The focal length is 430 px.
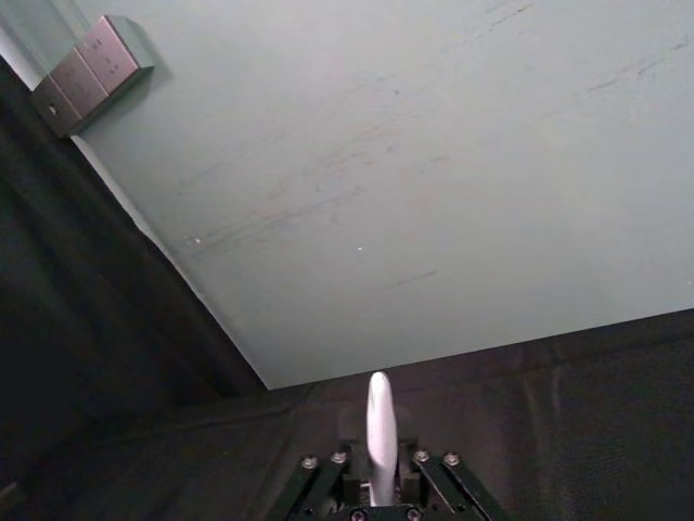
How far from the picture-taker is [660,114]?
1.814 feet

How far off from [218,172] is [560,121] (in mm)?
575

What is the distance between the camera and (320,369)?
97.6 centimetres

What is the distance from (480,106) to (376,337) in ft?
1.574

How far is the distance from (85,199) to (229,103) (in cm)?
37.3

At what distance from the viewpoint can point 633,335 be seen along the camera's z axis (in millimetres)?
356

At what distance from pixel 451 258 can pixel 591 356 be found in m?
0.393

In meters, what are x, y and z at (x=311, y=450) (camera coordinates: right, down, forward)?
(-0.035, 0.194, 0.436)

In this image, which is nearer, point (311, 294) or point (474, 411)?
point (474, 411)

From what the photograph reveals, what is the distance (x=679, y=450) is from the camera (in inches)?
10.66

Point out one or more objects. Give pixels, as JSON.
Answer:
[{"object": "handle", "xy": [378, 429]}]

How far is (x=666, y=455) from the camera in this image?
0.894ft

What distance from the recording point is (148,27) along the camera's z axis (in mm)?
699

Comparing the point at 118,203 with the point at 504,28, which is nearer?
the point at 504,28

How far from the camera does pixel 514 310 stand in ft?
2.478

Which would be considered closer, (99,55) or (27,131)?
(99,55)

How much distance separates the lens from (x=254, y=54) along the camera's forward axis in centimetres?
67.0

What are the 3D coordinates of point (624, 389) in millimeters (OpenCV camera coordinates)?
(211, 97, 321)
